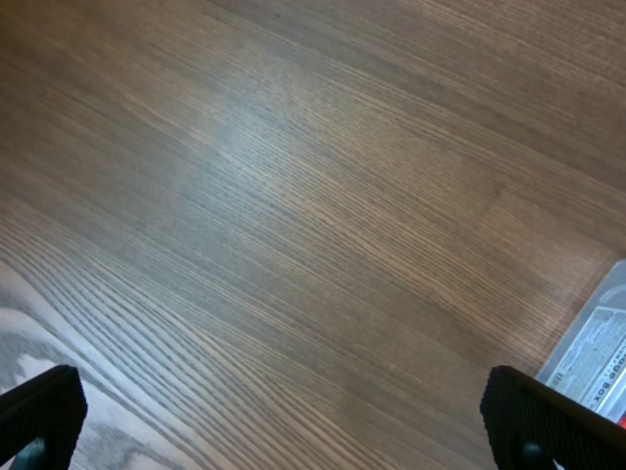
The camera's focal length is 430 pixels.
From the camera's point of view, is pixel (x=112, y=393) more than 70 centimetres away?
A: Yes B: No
B

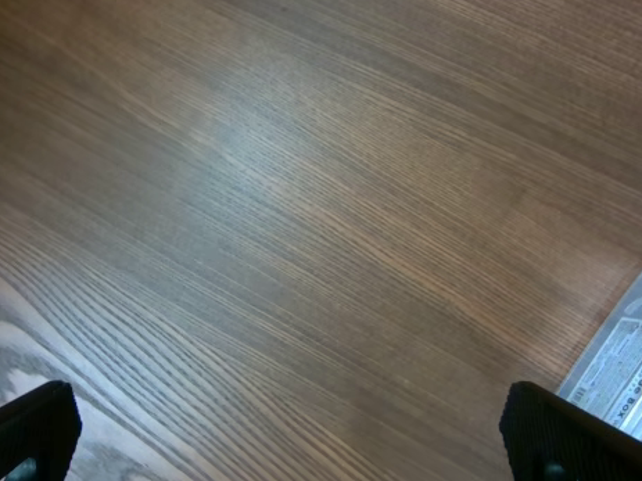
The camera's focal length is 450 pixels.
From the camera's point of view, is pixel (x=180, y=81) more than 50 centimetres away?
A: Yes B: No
B

